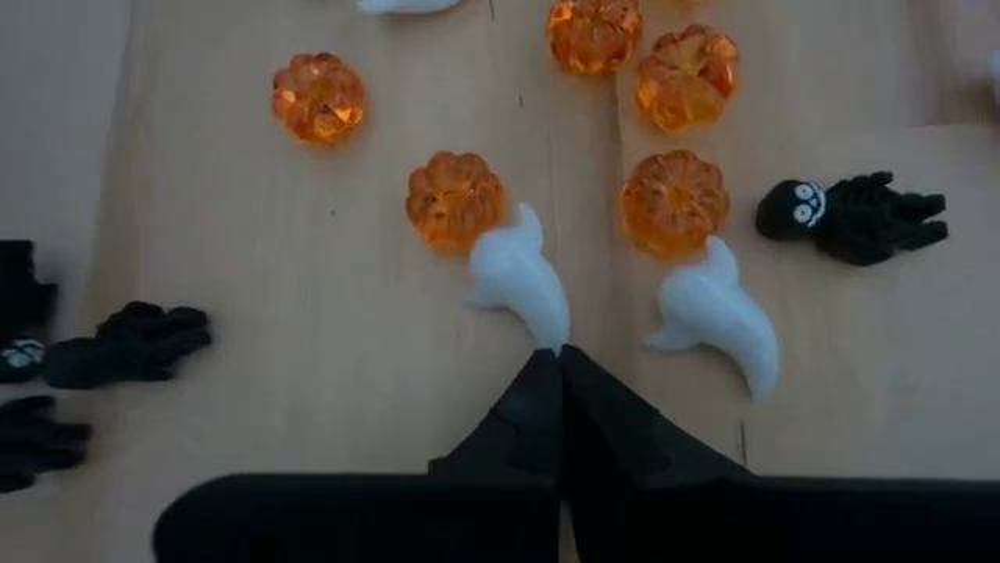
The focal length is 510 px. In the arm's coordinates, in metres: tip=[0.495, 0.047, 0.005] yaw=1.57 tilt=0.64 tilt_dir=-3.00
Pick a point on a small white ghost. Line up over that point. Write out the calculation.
Small white ghost: at (713, 315)
Spot straight below the gripper: (552, 372)
Gap right in the image ~ 0.034 m
Gap up in the image ~ 0.011 m
Image right, in the arm's axes = (cos(yaw), sin(yaw)) = (cos(1.57), sin(1.57)) = (0.001, 1.000)
Image up, in the arm's axes = (-sin(yaw), cos(yaw)) = (-1.000, 0.001)
Move = gap right * image right + gap up * image up = 0.034 * (0.001, 1.000) + 0.011 * (-1.000, 0.001) = (-0.011, 0.034) m
Target = tip + move = (0.495, 0.047) + (-0.011, 0.034) = (0.484, 0.081) m
Distance to move = sqrt((-0.011)**2 + 0.034**2) = 0.036 m
Lined up before moving (within 0.02 m)? 0.036 >= 0.02, so no
